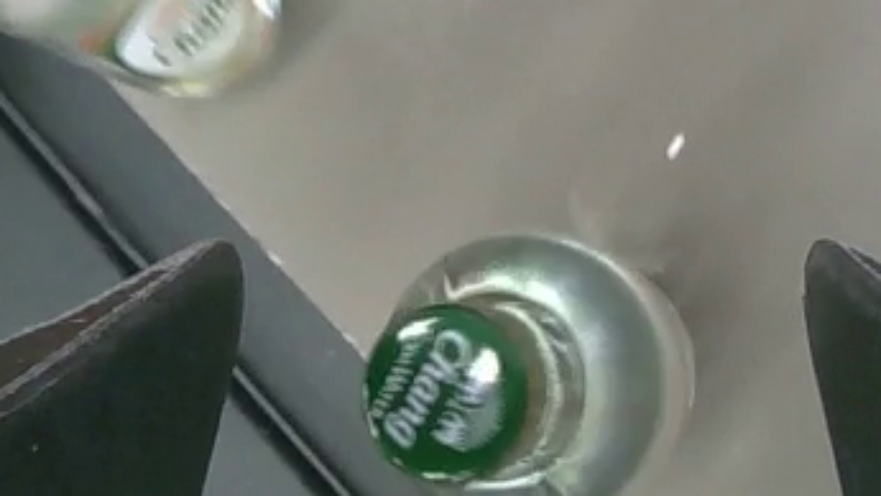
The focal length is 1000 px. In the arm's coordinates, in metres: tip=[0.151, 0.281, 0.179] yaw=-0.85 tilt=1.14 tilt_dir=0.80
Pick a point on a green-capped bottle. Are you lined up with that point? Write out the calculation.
Green-capped bottle: at (532, 366)
Spot straight below the gripper: (560, 288)
Offset right in the picture ≈ 0.000 m
Offset up in the picture ≈ -0.015 m
Picture right, in the arm's axes = (cos(yaw), sin(yaw)) = (cos(-0.85), sin(-0.85)) = (0.660, -0.751)
Picture up, in the arm's axes = (-sin(yaw), cos(yaw)) = (0.751, 0.660)
Move = offset right · picture right + offset up · picture up = 0.000 · (0.660, -0.751) + (-0.015) · (0.751, 0.660) = (-0.011, -0.010) m
Target = tip + move = (0.151, 0.281) + (-0.011, -0.010) = (0.140, 0.271) m
Distance to move = √((-0.011)² + (-0.010)²) = 0.015 m
Lined up (within 0.02 m)? 0.015 < 0.02, so yes
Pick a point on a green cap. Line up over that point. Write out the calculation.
Green cap: at (448, 384)
Spot straight below the gripper: (560, 288)
Offset right in the picture ≈ -0.011 m
Offset up in the picture ≈ -0.017 m
Picture right, in the arm's axes = (cos(yaw), sin(yaw)) = (cos(-0.85), sin(-0.85)) = (0.660, -0.751)
Picture up, in the arm's axes = (-sin(yaw), cos(yaw)) = (0.751, 0.660)
Move = offset right · picture right + offset up · picture up = -0.011 · (0.660, -0.751) + (-0.017) · (0.751, 0.660) = (-0.020, -0.003) m
Target = tip + move = (0.151, 0.281) + (-0.020, -0.003) = (0.131, 0.278) m
Distance to move = √((-0.020)² + (-0.003)²) = 0.02022 m
Lined up before the move (within 0.02 m)? 0.02022 ≥ 0.02, so no
